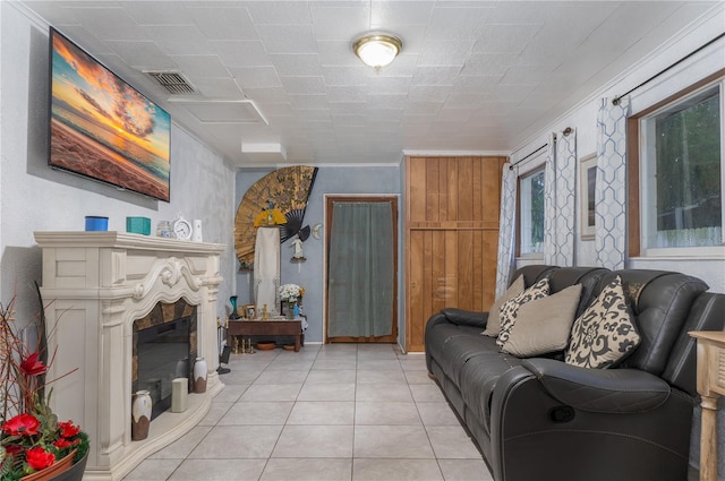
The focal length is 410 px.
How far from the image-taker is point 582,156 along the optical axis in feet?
10.9

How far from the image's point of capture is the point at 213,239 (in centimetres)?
471

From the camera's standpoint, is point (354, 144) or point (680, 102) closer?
point (680, 102)

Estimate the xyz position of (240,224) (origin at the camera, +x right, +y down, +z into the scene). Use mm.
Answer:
(-1626, -212, 5473)

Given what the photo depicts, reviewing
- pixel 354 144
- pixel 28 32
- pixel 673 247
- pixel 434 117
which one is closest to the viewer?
pixel 28 32

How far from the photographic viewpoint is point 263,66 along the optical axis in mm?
2646

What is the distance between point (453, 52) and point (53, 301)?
2588 mm

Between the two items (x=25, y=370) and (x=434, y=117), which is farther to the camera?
(x=434, y=117)

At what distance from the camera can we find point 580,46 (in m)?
2.41

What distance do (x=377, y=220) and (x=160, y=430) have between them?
142 inches

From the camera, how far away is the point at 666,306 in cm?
195

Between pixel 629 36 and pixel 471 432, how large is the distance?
2463mm

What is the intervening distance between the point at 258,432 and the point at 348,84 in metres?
2.45

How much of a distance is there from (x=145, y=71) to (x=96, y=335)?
172cm

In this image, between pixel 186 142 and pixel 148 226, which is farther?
pixel 186 142

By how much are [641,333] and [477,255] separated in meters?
2.87

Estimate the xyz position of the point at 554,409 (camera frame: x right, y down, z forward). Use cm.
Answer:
(84, 74, 180)

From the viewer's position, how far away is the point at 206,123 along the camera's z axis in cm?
377

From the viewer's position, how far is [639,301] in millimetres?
2121

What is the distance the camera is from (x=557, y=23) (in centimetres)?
217

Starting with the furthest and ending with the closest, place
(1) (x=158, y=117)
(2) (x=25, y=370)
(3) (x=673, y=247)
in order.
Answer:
1. (1) (x=158, y=117)
2. (3) (x=673, y=247)
3. (2) (x=25, y=370)

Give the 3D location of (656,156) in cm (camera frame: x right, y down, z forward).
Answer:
(192, -55, 267)

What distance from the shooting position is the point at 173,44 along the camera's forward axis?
2.38 meters
